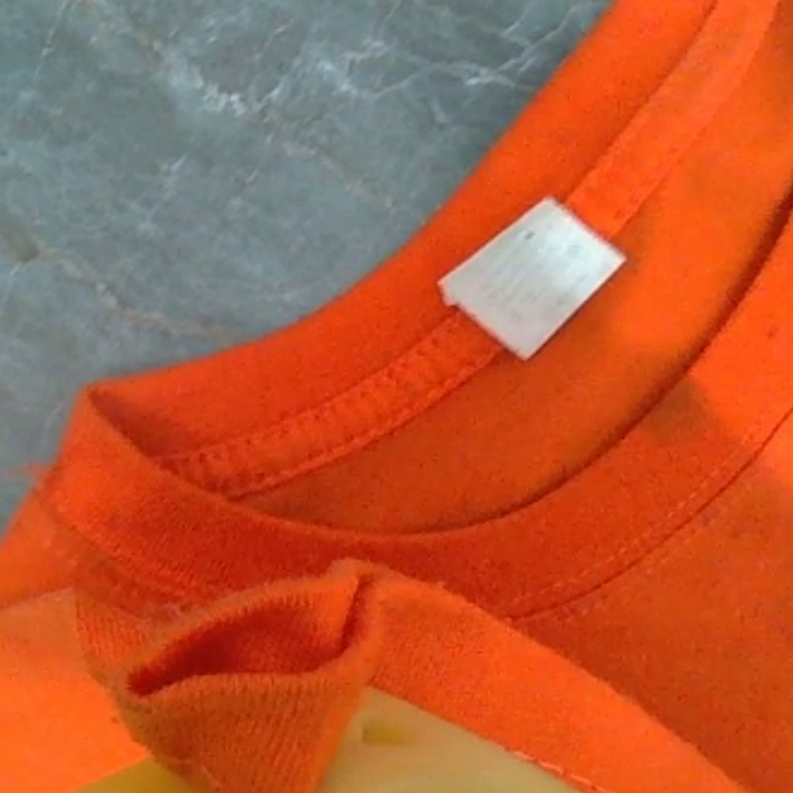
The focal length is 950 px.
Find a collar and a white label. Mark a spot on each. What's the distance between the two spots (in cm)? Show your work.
Collar: at (246, 722), depth ≈ 7.5 cm
White label: at (529, 272), depth ≈ 17.8 cm
Offset across the image ≈ 7.0 cm
Depth offset = 17.8 − 7.5 = 10.3 cm
Distance = √(offset across the image² + depth offset²) = √(7.0² + 10.3²) = 12.5 cm
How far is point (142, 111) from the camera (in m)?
0.192
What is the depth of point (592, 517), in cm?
18.3
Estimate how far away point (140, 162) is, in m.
0.192
